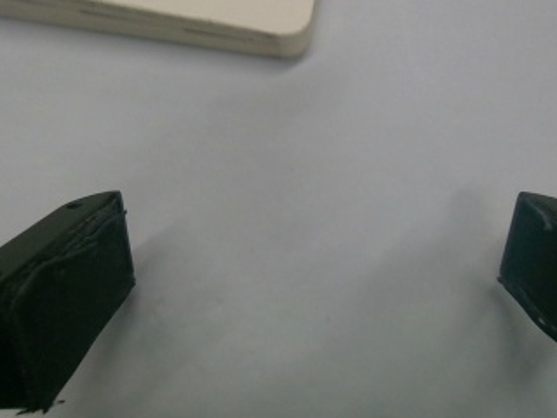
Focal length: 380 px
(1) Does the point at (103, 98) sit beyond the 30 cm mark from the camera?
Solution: no
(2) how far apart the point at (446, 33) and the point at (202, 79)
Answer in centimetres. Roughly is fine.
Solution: Somewhere around 9 cm.
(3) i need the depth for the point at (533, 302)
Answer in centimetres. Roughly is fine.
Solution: Looks like 8 cm.
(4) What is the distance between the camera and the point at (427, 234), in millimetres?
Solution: 104 mm from the camera.
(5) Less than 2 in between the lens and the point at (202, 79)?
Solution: no
